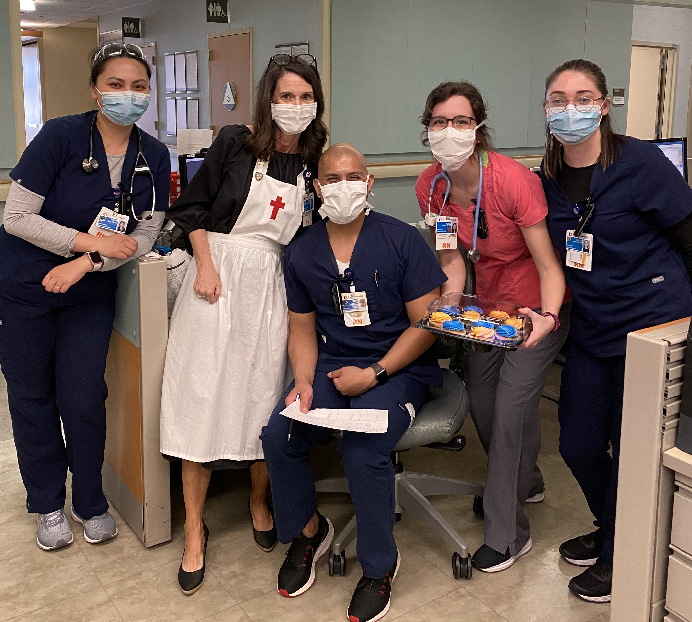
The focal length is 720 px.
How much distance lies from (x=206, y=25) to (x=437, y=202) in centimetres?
554

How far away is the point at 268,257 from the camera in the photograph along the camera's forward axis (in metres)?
2.27

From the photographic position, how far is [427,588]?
2.21 metres

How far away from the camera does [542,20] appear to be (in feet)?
19.2

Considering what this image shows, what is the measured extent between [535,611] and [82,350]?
1.59m

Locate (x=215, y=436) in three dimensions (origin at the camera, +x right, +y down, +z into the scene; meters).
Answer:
(-0.41, 0.39, 2.26)

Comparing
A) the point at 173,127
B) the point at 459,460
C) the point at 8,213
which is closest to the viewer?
the point at 8,213

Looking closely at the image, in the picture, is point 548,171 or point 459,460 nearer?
point 548,171

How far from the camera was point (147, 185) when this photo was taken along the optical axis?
7.52 ft

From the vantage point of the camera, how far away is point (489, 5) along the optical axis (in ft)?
18.1

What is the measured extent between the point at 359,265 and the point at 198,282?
0.49 metres

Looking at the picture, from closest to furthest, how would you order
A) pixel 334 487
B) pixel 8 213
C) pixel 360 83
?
pixel 8 213, pixel 334 487, pixel 360 83

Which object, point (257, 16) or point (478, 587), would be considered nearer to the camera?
point (478, 587)

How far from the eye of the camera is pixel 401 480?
8.04ft

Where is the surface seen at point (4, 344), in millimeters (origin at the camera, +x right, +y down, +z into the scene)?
(-1057, 102, 2244)

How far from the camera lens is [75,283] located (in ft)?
7.29

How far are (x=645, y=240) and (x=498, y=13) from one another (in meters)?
4.17

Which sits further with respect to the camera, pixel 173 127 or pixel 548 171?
pixel 173 127

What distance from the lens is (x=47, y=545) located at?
2387 millimetres

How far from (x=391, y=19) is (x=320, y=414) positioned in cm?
389

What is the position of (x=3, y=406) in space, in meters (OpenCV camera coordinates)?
(-1.72, 0.48, 3.65)

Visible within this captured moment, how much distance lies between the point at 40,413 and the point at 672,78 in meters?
8.80

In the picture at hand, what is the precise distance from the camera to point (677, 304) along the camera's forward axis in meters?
2.01
